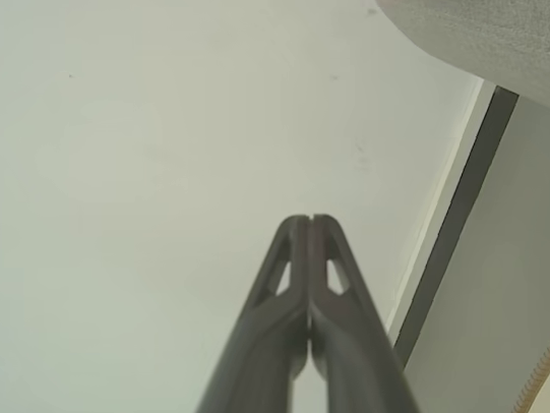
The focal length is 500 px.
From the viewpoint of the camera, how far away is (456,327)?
0.78 meters

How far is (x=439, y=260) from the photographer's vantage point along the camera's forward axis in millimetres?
796

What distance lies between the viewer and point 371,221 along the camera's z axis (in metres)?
0.75

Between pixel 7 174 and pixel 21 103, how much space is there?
10.0cm

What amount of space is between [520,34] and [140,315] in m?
0.68

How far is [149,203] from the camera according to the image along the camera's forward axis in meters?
0.70

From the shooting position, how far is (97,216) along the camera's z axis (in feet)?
2.31

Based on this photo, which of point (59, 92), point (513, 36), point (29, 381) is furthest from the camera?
point (29, 381)

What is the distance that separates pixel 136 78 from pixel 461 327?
23.67 inches

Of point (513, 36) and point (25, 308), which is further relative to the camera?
point (25, 308)

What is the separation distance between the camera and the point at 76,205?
69.4 centimetres

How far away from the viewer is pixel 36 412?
84.4 centimetres

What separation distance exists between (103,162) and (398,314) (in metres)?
0.53

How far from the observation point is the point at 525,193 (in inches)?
26.14

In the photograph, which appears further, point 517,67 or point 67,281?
point 67,281

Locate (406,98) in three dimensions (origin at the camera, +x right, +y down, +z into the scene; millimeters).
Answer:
(180, -151, 672)

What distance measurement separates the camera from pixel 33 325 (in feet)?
2.53

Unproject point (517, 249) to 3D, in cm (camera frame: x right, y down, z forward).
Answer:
(34.1, 6.1, 66.3)

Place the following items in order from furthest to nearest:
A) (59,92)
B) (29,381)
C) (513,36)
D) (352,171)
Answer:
(29,381) > (352,171) > (59,92) > (513,36)

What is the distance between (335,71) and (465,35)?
1.144 feet

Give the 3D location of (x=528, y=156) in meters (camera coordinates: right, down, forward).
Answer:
(0.356, -0.072, 0.664)

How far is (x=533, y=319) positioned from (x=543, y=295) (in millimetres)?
37

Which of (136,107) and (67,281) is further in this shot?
(67,281)
